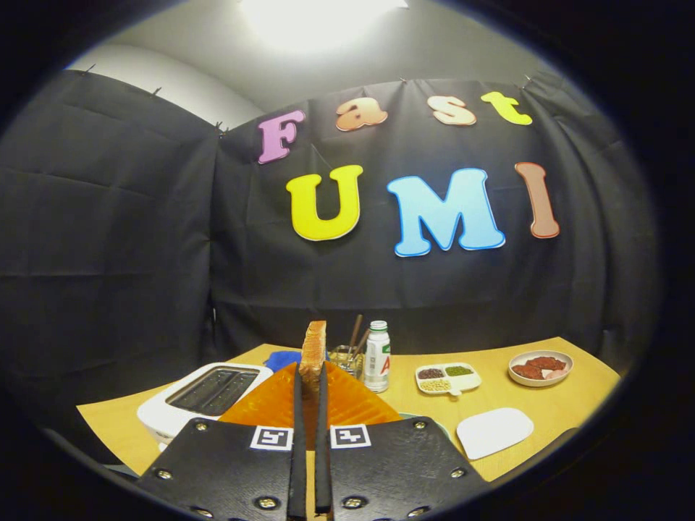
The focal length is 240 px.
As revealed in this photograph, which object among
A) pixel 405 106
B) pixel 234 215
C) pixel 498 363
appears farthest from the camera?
pixel 234 215

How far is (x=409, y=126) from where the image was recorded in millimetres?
737

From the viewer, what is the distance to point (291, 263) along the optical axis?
0.866 meters

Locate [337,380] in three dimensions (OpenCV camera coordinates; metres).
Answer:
(-0.003, 0.074, 0.112)

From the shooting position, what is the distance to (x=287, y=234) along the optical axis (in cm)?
88.1

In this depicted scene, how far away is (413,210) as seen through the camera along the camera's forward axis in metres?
0.720

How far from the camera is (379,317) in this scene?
739 mm

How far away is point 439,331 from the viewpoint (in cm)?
67.5

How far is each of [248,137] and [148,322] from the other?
110.8 cm

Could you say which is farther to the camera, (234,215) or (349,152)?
(234,215)

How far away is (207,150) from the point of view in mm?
959

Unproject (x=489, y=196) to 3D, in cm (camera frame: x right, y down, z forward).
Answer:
(46.2, -23.4, 63.5)

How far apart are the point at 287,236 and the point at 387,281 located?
42.4 cm

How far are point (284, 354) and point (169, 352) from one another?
0.604 meters

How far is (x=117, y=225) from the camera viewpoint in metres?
0.541

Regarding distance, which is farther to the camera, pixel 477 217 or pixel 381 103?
pixel 381 103

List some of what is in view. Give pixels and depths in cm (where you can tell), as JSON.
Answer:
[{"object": "bowl", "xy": [540, 367]}, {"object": "bottle", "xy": [377, 356], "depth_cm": 47.7}, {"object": "white toaster", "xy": [205, 398], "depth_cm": 20.3}, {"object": "tabletop", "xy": [516, 396]}, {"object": "divided dish", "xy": [447, 378], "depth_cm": 48.5}]

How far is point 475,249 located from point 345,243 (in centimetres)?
42.6
